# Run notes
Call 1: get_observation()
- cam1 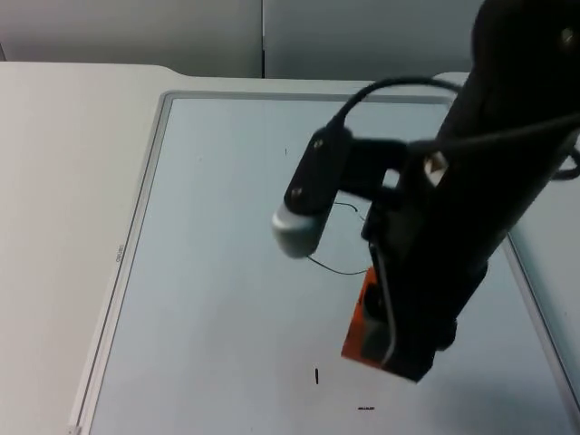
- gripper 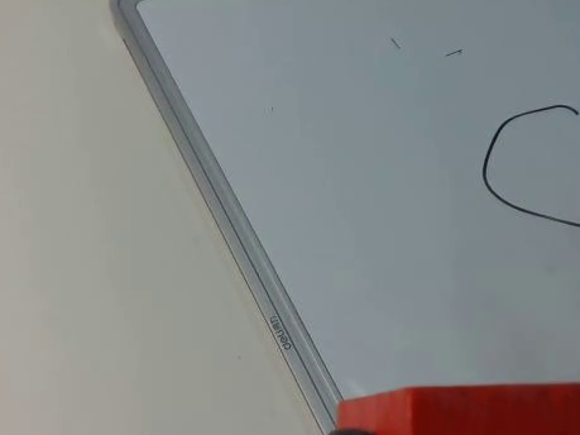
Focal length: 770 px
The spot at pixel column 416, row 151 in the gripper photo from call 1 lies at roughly 0.491 m from the camera.
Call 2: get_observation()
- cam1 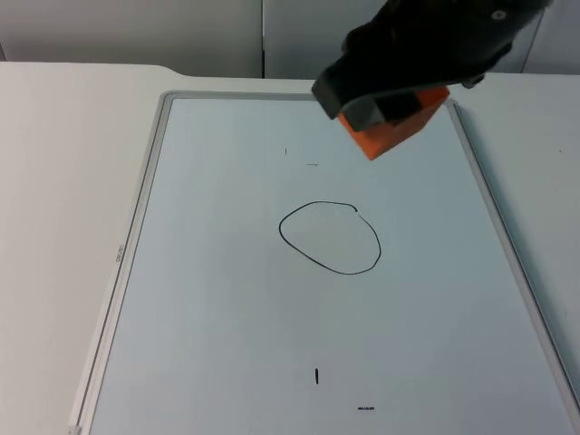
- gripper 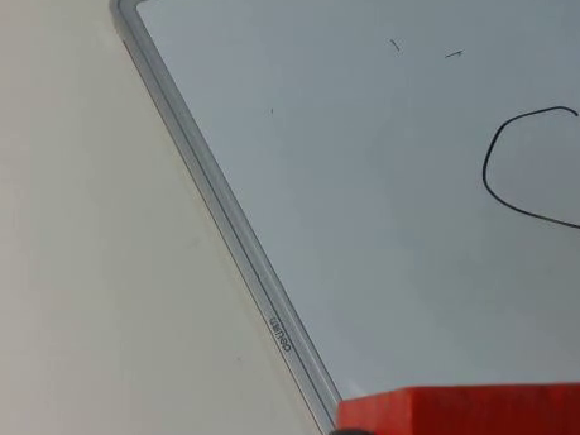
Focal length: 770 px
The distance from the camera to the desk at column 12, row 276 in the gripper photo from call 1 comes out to 0.443 m.
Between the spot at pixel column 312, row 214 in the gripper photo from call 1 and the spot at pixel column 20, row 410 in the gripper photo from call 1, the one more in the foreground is the spot at pixel column 20, row 410 in the gripper photo from call 1.
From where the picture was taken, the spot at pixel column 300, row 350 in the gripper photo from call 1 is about 0.419 m away.
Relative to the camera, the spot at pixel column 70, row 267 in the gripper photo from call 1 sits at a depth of 0.447 m.
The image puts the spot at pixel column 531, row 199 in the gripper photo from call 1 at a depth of 0.473 m.
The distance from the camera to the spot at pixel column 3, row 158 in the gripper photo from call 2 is 0.490 m.
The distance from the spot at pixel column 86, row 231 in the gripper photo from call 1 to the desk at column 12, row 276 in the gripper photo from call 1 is 0.049 m.
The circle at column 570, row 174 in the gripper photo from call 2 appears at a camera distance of 0.485 m.
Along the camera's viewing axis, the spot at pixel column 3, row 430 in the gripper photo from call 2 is 0.394 m out.
